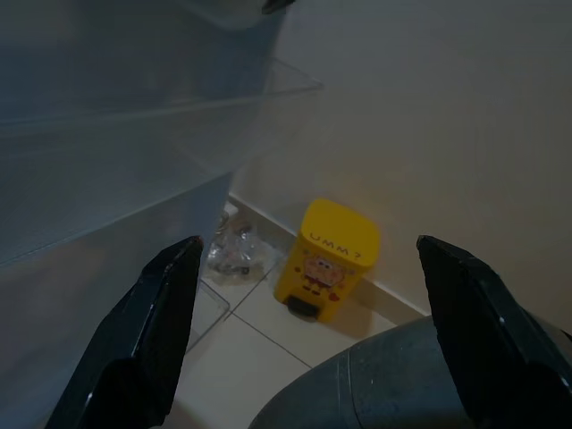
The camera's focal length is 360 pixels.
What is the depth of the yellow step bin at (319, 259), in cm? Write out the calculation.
Real size: about 20.5 cm
Edges: (292, 248), (363, 277)
Size in pixels = sqrt((363 - 292)^2 + (277 - 248)^2) = 77 px
Depth = focal length * real size / size in pixels = 360 * 20.5 / 77 = 95.8 cm
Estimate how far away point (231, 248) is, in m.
1.086
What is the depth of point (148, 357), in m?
0.070
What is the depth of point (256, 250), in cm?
111.0
